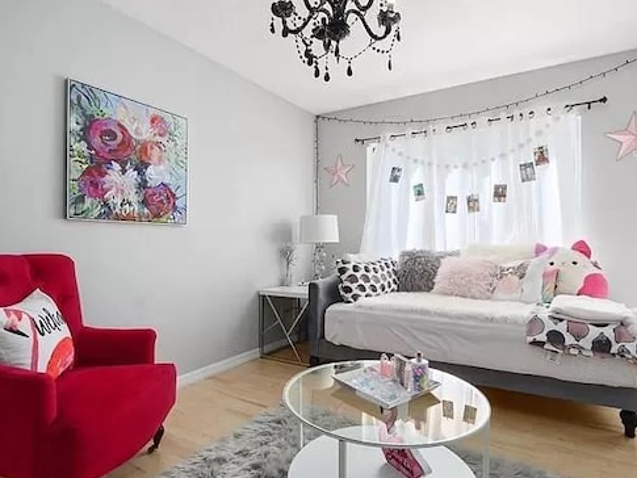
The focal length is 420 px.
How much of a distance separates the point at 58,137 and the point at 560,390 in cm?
302

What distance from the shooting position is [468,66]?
10.4 feet

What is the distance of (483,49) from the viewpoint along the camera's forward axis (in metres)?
2.88

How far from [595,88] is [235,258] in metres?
3.04

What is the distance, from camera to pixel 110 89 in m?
2.44

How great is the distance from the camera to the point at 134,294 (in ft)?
8.52

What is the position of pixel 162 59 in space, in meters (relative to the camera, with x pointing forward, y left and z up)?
(2.73, 1.04, 1.20)

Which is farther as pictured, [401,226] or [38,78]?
[401,226]

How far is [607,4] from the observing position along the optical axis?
91.4 inches

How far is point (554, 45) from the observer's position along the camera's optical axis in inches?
111

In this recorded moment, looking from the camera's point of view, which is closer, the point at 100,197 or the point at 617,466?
the point at 617,466

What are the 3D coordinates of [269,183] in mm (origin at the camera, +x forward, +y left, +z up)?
(3741, 439, 508)

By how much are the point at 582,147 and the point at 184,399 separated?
3.34 m

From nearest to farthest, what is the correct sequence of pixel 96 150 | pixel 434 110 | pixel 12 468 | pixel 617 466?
pixel 12 468 → pixel 617 466 → pixel 96 150 → pixel 434 110

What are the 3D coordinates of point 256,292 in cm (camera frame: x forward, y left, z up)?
(360, 53, -45)

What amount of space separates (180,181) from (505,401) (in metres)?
2.56

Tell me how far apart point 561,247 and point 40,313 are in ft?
10.7

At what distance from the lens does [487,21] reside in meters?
2.51

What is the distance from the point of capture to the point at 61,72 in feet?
7.22

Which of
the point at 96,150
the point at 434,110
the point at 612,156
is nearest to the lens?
the point at 96,150

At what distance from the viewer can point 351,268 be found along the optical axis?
319 cm

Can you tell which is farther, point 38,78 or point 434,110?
point 434,110

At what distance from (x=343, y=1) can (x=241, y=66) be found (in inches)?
74.6
